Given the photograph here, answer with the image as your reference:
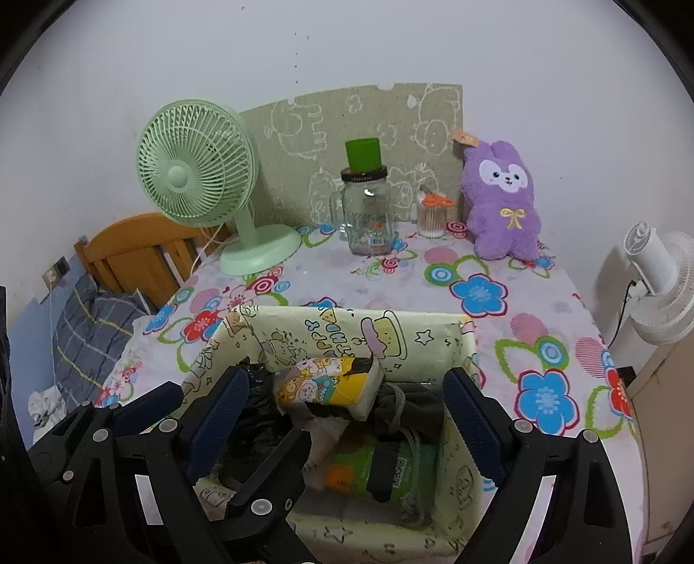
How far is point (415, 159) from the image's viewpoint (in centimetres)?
44.9

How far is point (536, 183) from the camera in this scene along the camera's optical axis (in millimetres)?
407

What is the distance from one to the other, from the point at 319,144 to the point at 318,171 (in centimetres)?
5.8

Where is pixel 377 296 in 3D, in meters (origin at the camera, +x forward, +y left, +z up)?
(0.360, -0.044, 0.000)

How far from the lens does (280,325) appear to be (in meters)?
0.214

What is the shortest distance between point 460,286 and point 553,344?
153mm

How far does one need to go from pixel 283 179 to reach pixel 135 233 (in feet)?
1.808

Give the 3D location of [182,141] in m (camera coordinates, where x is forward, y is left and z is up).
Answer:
(0.262, 0.216, 0.207)

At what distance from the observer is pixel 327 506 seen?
0.529ft

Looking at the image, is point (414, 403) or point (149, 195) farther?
point (149, 195)

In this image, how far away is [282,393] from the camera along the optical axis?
0.627 feet

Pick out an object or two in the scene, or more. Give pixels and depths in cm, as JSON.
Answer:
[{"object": "pale yellow cartoon-print box", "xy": [347, 330], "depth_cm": 20.4}, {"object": "black plastic bag", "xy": [252, 417], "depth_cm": 17.1}, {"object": "green packet", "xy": [382, 469], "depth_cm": 15.8}, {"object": "dark drawstring cloth", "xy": [408, 404], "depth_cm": 17.9}, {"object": "purple plush", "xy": [503, 204], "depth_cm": 34.6}, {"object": "yellow cartoon tissue pack", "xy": [330, 384], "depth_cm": 18.1}]

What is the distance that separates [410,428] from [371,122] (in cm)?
48.4

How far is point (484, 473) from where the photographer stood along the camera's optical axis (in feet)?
0.214

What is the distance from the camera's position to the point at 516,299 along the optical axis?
1.011 feet

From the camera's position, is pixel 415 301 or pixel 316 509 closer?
pixel 316 509

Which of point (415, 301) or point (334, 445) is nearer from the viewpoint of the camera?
point (334, 445)

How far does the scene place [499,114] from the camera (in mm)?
345
